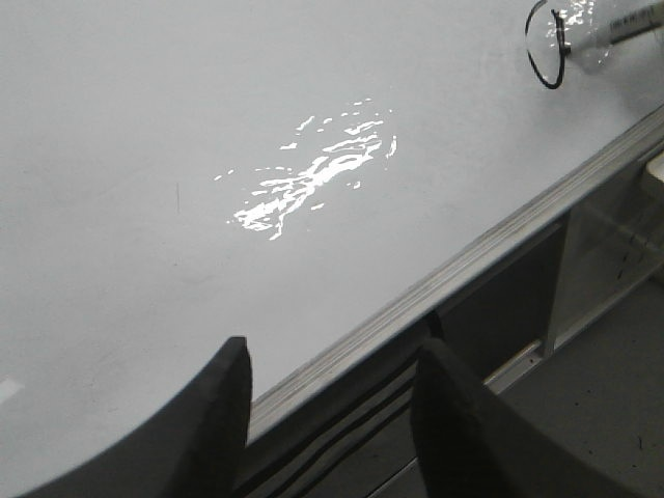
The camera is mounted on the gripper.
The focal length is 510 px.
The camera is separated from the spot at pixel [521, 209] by 0.34 m.
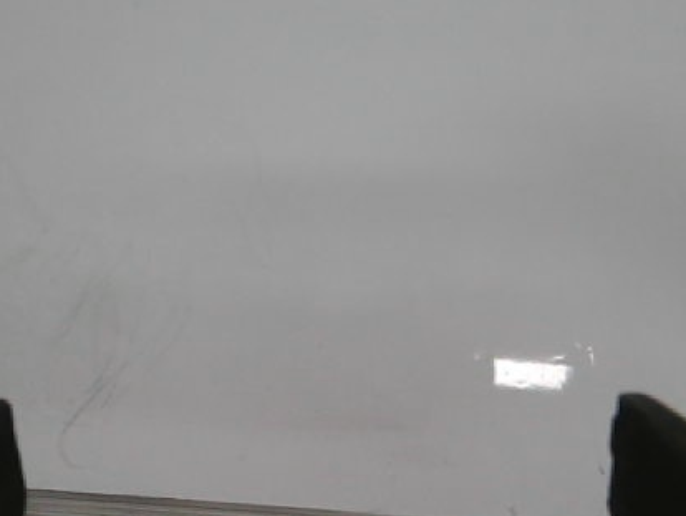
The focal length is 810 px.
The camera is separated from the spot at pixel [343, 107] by 0.33 m.
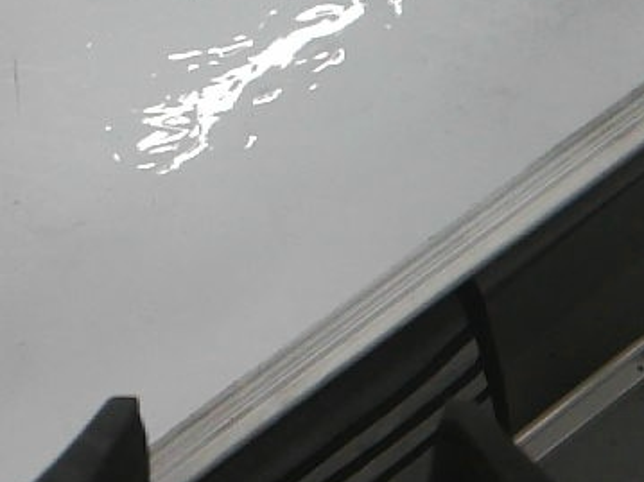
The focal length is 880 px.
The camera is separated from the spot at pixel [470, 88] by 0.32 m.
